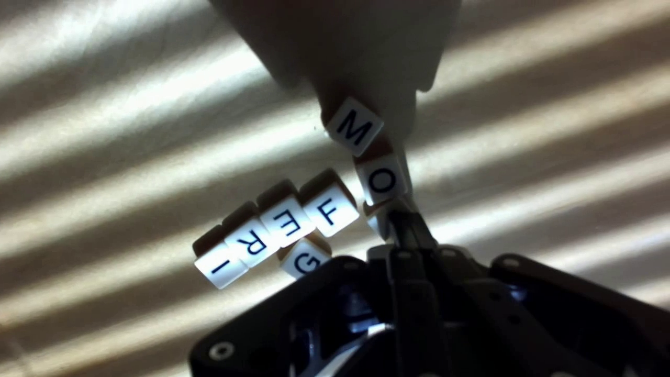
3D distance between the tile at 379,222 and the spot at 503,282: 7 centimetres
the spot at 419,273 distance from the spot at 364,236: 6 centimetres
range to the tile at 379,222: 17 centimetres
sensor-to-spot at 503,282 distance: 11 centimetres
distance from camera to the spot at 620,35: 15 centimetres
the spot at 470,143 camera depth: 16 centimetres
